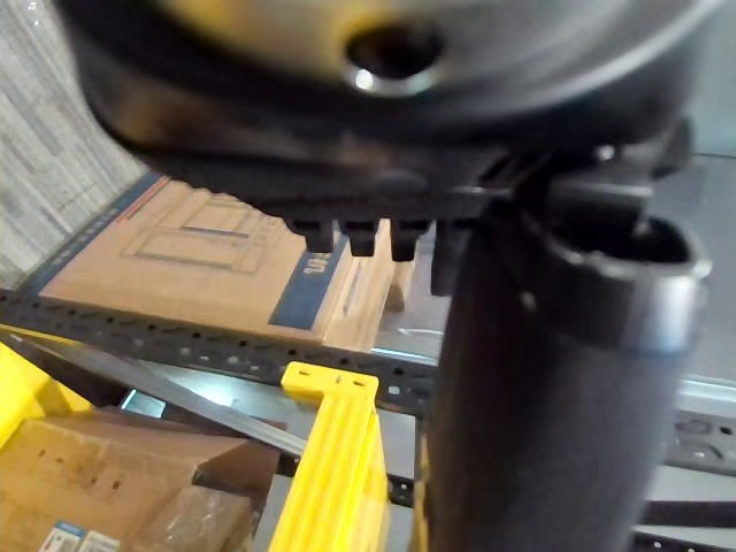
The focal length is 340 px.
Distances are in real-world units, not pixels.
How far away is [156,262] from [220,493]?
16.61 inches

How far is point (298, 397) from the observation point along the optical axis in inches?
13.68

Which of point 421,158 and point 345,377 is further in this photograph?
point 345,377

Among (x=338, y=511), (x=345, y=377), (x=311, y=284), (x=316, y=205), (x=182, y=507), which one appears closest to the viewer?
(x=316, y=205)

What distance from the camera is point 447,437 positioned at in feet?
0.208

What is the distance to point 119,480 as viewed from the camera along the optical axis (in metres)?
0.453

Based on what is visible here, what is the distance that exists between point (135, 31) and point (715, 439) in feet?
1.385

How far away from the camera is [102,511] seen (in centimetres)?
43.3

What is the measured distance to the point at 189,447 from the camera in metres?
0.517

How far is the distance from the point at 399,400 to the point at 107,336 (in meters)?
0.348

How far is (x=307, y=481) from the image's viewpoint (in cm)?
28.4

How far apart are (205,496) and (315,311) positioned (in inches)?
10.87

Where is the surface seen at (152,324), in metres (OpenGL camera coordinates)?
(-0.272, -0.035, -0.406)

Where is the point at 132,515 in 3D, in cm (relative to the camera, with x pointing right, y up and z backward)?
(-31.3, -27.6, -42.7)

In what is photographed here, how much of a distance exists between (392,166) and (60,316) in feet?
1.809

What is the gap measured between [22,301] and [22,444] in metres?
0.218

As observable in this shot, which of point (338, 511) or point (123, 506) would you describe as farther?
point (123, 506)

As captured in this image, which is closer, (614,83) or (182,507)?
(614,83)

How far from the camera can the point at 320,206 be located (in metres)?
0.067

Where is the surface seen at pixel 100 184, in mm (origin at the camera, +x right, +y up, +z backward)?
(-623, 245, -754)

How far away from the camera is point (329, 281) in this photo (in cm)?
55.5

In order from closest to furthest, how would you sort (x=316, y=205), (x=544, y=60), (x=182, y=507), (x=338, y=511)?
(x=544, y=60) → (x=316, y=205) → (x=338, y=511) → (x=182, y=507)

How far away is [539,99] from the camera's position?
4.1 centimetres
